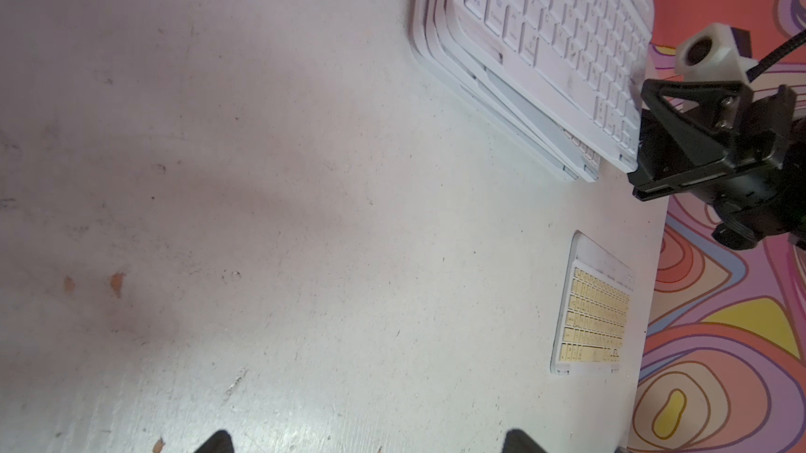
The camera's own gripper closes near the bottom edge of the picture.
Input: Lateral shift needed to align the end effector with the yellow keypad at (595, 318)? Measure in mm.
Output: right by 292 mm
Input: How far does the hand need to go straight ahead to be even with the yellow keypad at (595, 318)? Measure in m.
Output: 0.267 m
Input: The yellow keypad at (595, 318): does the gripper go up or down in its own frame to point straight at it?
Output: down
